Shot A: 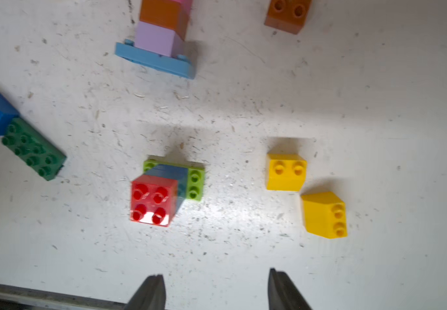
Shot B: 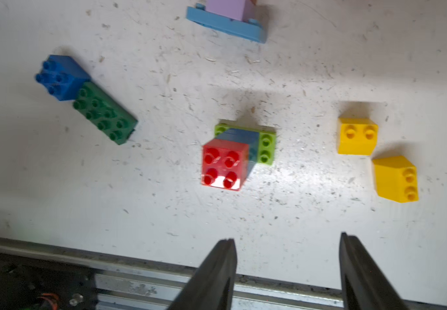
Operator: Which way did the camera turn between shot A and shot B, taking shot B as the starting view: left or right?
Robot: right
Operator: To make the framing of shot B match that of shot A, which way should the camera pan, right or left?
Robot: right
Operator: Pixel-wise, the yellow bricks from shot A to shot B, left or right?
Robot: right
